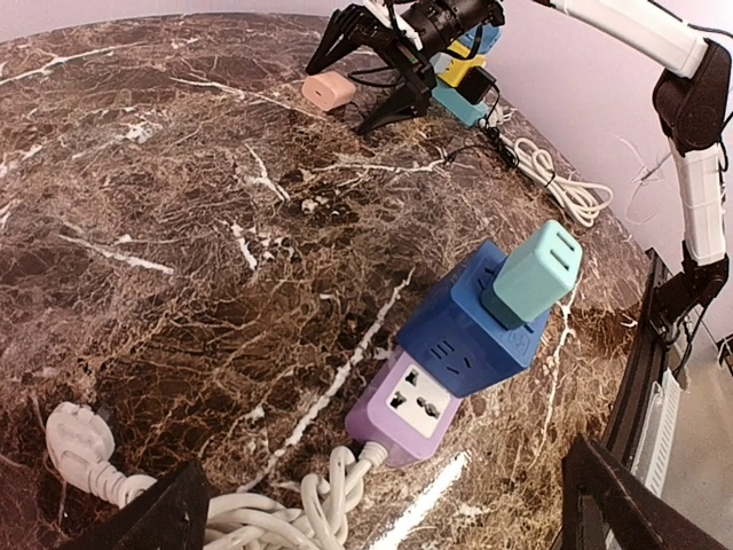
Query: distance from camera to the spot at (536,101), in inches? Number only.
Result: 29.2
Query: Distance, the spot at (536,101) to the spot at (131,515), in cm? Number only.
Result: 91.9
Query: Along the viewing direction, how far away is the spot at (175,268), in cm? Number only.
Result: 23.1
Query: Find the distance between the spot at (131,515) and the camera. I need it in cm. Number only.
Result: 5.9
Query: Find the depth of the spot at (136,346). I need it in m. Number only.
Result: 0.195
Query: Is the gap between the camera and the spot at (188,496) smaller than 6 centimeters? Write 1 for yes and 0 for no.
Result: 0
